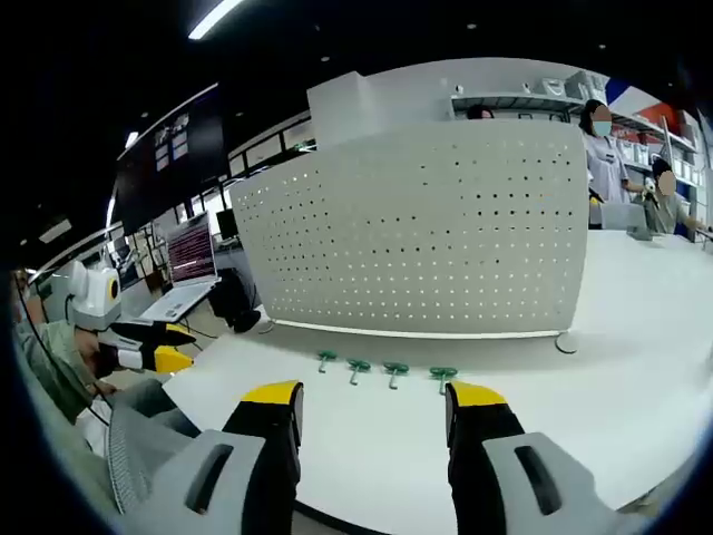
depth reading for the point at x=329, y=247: 43.1 centimetres
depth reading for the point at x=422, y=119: 227.9 centimetres
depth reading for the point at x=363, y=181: 35.6 centimetres
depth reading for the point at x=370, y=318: 46.6 centimetres
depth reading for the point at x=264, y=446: 5.4 centimetres
